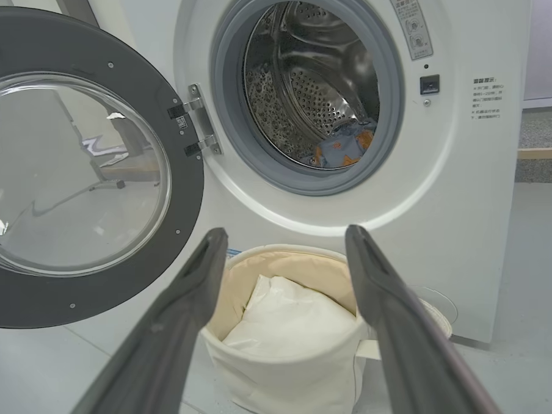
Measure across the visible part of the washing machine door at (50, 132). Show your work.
Real span ≈ 45.4 cm
Opposite edges: (50, 11), (50, 326)
Span in pixels = 326 - 11 = 315 px
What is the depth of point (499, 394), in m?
0.48
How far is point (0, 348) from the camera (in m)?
0.89
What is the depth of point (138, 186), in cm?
51.5
